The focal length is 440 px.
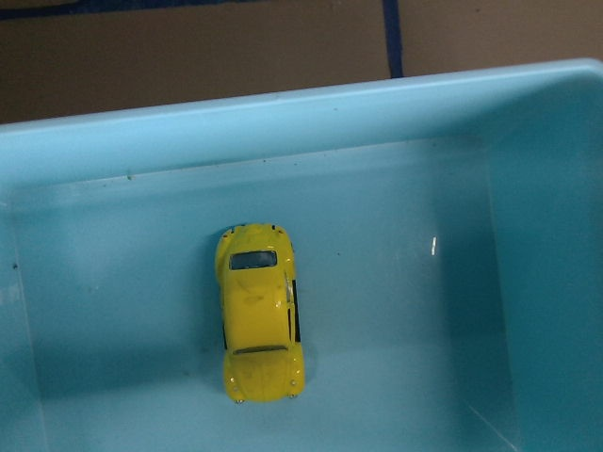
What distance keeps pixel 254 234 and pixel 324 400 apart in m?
0.121

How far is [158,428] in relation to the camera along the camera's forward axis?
11.00 inches

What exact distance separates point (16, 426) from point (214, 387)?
0.383 feet

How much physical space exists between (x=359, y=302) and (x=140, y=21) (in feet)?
0.745

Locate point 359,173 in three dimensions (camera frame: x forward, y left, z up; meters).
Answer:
(0.283, -0.037, 0.033)

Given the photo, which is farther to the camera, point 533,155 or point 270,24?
point 270,24

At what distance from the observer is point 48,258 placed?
0.273m

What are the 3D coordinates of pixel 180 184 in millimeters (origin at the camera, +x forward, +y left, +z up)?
(276, 77, 26)

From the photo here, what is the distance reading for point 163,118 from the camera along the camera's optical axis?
0.594 feet

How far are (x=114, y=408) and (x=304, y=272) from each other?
0.489ft

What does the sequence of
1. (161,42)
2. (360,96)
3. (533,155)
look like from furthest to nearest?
1. (161,42)
2. (533,155)
3. (360,96)

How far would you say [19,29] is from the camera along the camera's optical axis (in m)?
0.270

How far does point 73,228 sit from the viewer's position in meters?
0.273

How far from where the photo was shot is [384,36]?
0.283 m

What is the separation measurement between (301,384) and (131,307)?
11.8cm

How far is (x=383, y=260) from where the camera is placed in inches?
11.24

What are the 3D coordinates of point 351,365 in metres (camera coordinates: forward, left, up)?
(0.285, -0.032, -0.093)

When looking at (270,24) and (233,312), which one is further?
(270,24)

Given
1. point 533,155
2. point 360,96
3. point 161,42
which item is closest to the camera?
point 360,96

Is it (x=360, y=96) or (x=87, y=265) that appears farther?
(x=87, y=265)

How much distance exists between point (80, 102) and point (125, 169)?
0.058 metres

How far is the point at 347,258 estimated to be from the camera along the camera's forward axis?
0.284 meters

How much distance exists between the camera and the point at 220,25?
277 mm
